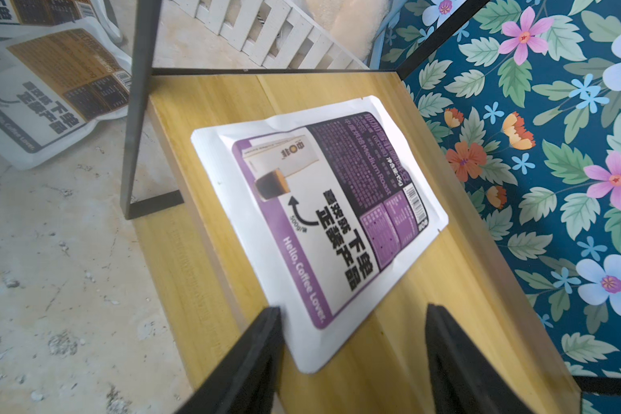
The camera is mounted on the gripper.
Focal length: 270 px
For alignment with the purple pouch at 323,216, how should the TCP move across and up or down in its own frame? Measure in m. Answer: Left by 0.010 metres and up by 0.021 metres.
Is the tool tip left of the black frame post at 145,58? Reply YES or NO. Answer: NO.
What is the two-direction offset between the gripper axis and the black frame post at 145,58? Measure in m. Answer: Left by 0.070 metres and up by 0.078 metres.
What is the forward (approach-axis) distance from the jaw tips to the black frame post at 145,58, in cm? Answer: 3.5 centimetres.
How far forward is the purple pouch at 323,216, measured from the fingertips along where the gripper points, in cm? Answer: 2.9 centimetres.
